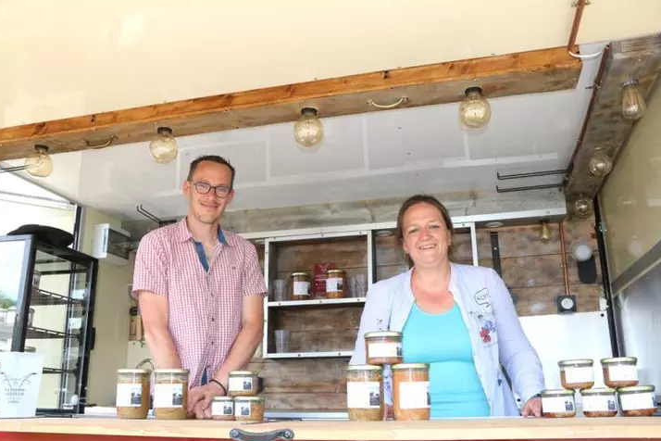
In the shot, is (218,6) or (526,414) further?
(218,6)

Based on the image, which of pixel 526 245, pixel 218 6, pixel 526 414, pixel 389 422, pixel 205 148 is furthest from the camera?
pixel 526 245

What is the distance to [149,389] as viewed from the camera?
5.02 ft

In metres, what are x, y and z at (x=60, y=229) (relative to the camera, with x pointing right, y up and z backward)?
(-1.62, -0.05, -3.70)

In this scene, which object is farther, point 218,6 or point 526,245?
point 526,245

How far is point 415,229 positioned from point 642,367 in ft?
7.05

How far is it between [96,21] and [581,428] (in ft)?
6.41

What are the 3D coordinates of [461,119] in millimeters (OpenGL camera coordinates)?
(523, 405, -2483)

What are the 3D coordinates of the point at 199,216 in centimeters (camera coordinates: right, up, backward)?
(-44, 1, -208)

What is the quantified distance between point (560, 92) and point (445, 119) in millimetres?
553

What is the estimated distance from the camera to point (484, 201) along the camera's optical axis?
4068mm

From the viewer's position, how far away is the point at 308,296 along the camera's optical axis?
3991 mm

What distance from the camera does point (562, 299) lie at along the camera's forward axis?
3883mm

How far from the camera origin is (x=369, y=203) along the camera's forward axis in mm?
4226

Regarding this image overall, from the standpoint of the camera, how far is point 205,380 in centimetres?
200

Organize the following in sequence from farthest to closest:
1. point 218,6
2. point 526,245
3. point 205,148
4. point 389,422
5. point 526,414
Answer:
1. point 526,245
2. point 205,148
3. point 218,6
4. point 526,414
5. point 389,422

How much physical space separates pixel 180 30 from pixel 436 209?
1107mm

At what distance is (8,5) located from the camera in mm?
2028

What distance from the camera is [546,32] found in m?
2.26

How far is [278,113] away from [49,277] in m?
1.95

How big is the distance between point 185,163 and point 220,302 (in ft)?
5.61

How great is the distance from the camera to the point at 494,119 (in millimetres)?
3079

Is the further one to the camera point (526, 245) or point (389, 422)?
point (526, 245)
